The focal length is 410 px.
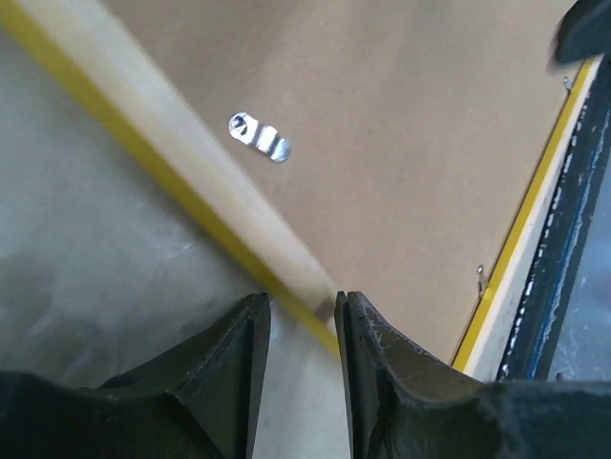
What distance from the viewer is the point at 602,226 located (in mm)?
498

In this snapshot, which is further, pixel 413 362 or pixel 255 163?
pixel 255 163

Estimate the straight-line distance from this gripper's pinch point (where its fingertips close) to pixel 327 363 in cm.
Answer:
5.0

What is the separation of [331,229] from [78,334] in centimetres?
9.6

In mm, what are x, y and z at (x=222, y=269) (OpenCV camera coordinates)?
(-28, 14, 142)

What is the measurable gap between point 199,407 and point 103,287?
0.063 meters

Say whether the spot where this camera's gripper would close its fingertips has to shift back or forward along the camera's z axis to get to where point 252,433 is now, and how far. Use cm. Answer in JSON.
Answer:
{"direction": "back", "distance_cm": 3.2}

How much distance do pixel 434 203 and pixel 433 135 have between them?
0.117 feet

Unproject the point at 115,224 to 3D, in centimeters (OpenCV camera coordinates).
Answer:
(-5.3, -0.1, 11.7)

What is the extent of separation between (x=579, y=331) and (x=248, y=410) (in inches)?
19.58

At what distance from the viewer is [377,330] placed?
103mm

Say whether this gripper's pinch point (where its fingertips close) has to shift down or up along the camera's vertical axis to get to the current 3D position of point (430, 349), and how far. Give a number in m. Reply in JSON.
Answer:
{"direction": "down", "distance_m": 0.044}

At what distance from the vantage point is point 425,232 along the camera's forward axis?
0.707 ft

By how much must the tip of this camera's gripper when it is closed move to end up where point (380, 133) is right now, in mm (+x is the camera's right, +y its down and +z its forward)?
(34, -70, 36)

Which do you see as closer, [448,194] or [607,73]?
[448,194]

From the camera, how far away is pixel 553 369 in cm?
41.1

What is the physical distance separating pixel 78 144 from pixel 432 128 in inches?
6.45

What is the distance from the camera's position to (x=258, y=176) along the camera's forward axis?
5.64 inches

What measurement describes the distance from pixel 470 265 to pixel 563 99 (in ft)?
0.643

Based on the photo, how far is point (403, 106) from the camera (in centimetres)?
19.2

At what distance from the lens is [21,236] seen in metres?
0.103

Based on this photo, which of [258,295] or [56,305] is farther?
[258,295]

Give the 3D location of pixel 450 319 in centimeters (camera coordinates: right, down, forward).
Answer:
(8.9, 5.5, 24.7)

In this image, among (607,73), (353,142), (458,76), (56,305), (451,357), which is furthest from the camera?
(607,73)

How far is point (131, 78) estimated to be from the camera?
0.107m

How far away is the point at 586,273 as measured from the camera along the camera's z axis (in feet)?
1.528

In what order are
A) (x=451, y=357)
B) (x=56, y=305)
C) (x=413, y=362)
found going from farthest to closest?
(x=451, y=357) → (x=56, y=305) → (x=413, y=362)
